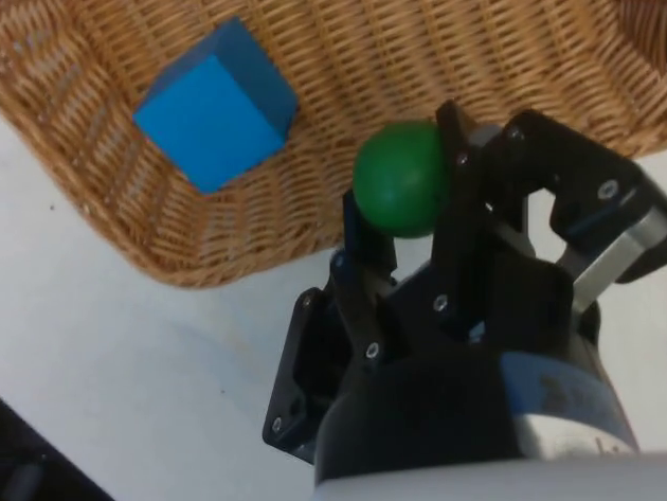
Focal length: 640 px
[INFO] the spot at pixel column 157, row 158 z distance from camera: 35.6 centimetres.
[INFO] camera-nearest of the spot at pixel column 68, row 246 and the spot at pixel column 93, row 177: The spot at pixel column 93, row 177.
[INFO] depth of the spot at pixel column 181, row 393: 50.0 centimetres.
